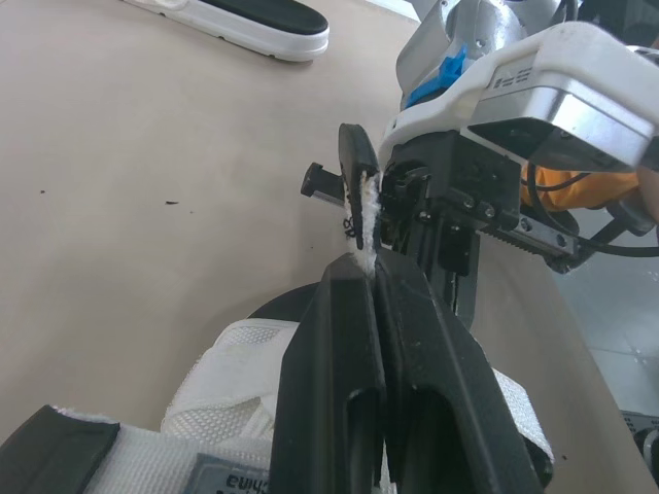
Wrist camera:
what's the real distance the white strap at [366, 253] to point [262, 435]
In cm, please.

6

Please tell me the depth of the white strap at [366, 253] as seen from the camera. In cm, please.

8

Camera distance of point [418, 242]? In cm, please.

16

the depth at point [288, 225]? In cm, please.

22

Which one is more in the foreground, point [459, 100] or point [567, 39]?

point [567, 39]

For this image, determine the depth of point [262, 435]. In cm, please.

10

